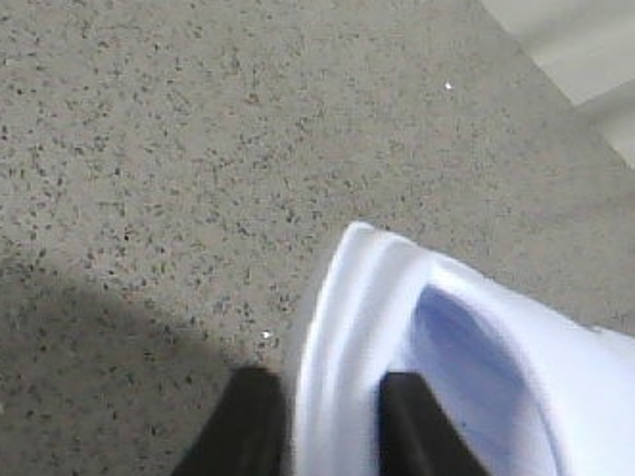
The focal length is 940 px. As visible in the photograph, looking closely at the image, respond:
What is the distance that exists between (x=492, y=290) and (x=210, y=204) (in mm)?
210

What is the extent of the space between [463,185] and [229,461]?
16.78 inches

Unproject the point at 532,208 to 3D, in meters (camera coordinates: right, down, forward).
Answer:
(0.130, -0.018, 0.571)

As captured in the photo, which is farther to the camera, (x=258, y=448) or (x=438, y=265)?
(x=438, y=265)

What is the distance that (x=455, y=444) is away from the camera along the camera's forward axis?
96 millimetres

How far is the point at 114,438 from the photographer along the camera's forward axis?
0.275 metres

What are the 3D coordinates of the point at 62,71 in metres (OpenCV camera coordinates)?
(-0.082, -0.053, 0.303)

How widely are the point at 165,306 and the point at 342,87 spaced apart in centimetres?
17.2

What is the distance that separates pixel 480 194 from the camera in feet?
1.702

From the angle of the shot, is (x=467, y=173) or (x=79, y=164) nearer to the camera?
(x=79, y=164)

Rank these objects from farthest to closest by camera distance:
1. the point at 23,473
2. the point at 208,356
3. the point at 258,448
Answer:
the point at 208,356 > the point at 23,473 > the point at 258,448

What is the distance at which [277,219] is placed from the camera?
36.6cm

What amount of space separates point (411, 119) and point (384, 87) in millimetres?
24

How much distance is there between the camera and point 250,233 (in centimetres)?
35.1

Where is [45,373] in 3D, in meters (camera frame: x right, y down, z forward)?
(-0.074, 0.037, 0.264)

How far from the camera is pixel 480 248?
0.497 meters

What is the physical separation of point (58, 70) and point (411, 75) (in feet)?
0.788

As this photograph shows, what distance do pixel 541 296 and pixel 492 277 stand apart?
0.179ft

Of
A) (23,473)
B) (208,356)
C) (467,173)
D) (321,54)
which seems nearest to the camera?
(23,473)

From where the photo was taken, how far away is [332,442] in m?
0.101

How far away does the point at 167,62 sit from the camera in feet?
1.131

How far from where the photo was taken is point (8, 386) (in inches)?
10.00

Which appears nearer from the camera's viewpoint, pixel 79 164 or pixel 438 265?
pixel 438 265
